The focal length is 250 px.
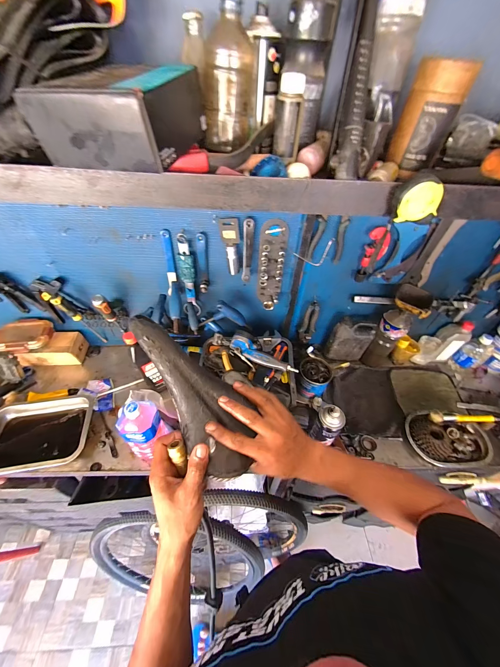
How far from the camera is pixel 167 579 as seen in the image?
1.005ft

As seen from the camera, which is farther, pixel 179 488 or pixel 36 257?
pixel 36 257

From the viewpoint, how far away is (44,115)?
0.29 meters

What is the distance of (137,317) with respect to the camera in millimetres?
372

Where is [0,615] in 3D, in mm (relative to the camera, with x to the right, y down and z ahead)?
(-1012, 1144, 1034)

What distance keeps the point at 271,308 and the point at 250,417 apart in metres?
0.47

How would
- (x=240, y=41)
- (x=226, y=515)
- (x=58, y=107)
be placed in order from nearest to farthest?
(x=58, y=107) → (x=240, y=41) → (x=226, y=515)

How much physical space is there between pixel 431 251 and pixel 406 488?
1.950ft

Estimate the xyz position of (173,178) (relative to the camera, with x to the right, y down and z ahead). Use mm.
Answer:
(-108, -219, 359)

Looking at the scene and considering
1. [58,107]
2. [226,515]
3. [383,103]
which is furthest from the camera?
[226,515]

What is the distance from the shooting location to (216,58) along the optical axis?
1.173 ft

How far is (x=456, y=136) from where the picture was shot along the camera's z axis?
0.44 metres

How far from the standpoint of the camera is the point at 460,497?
1236 millimetres

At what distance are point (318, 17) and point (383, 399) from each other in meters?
0.87

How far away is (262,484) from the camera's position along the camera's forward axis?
1.11 m

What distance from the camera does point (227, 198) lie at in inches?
15.03

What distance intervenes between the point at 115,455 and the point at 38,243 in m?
0.58

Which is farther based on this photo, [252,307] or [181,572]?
[252,307]

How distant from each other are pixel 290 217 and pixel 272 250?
9.1cm

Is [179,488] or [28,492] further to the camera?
[28,492]

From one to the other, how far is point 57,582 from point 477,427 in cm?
173.0

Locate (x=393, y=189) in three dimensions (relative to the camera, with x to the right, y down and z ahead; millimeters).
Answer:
(211, -212, 376)

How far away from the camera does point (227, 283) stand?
745 millimetres
